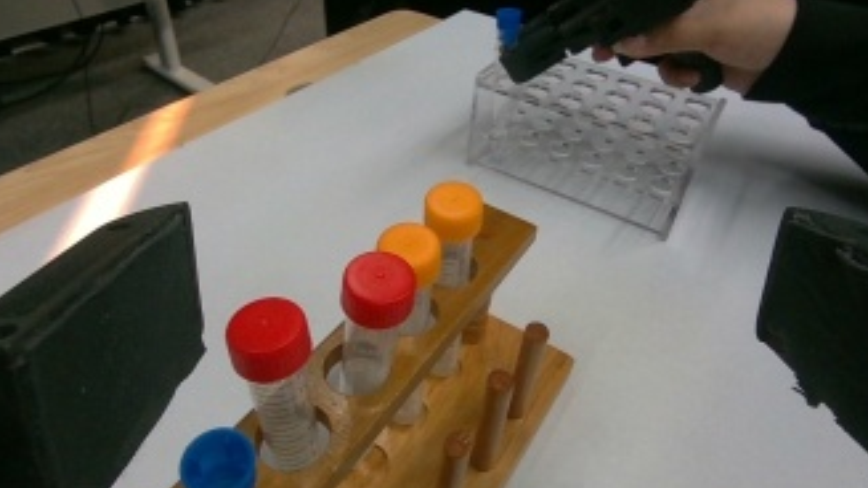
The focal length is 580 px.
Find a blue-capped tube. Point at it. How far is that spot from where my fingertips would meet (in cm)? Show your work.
Where the fingertips would meet: at (473, 243), depth ≈ 11.4 cm
Blue-capped tube: at (218, 470), depth ≈ 14.4 cm
Ahead = object depth - fingertip depth = 14.4 - 11.4 = 3.0 cm
Right of the fingertips ≈ -6.1 cm
Down from the fingertips ≈ 6.0 cm
Distance = sqrt(ahead^2 + right^2 + down^2) = sqrt(3.0^2 + (-6.1)^2 + 6.0^2) = 9.1 cm
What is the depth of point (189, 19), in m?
2.231
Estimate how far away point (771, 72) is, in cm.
36.4
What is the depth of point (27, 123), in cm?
161.3
